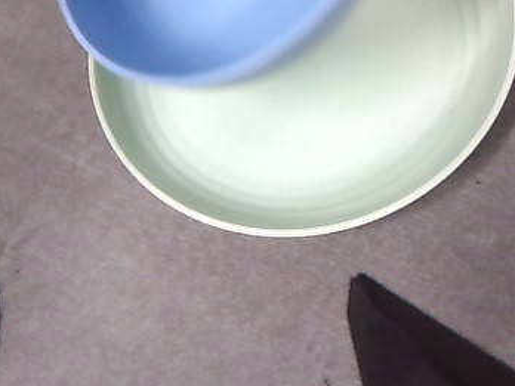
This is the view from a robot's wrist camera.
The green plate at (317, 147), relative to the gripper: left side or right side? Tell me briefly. right
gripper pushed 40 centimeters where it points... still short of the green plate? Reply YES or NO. NO.
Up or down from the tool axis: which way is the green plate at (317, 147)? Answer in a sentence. It's down in the gripper's frame.
